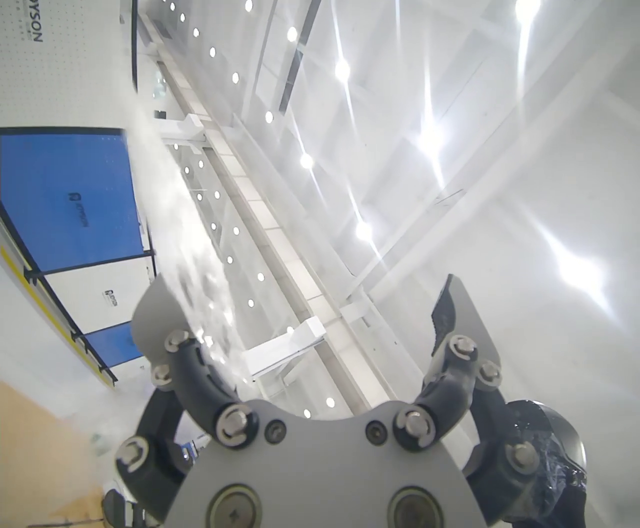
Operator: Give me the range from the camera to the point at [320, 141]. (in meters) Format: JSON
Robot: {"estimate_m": 4.02}
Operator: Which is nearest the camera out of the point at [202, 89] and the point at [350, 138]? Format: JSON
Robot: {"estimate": "point at [350, 138]"}
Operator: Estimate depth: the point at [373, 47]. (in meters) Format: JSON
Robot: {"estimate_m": 2.99}
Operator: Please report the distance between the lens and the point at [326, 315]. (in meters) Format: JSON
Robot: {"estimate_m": 4.19}
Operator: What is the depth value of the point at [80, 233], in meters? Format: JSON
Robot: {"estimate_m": 2.04}
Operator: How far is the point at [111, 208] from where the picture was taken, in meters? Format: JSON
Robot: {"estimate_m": 2.05}
